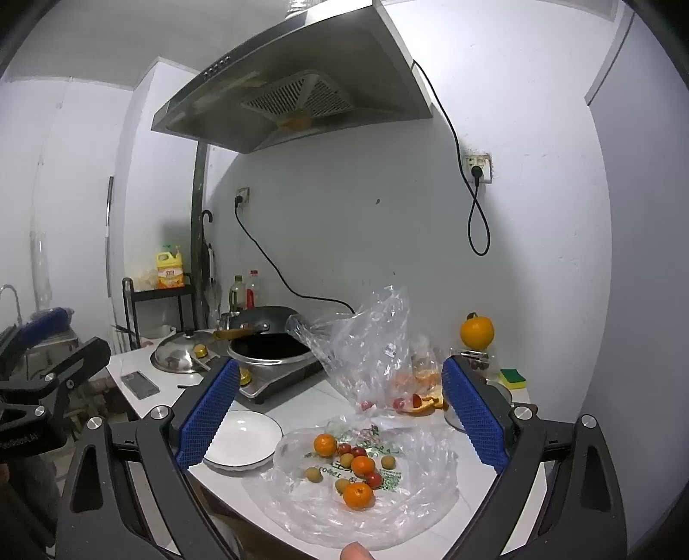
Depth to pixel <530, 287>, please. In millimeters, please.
639 mm

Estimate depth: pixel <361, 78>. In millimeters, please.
580 mm

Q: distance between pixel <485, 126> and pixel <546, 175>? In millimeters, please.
247 mm

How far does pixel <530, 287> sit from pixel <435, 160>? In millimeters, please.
491 mm

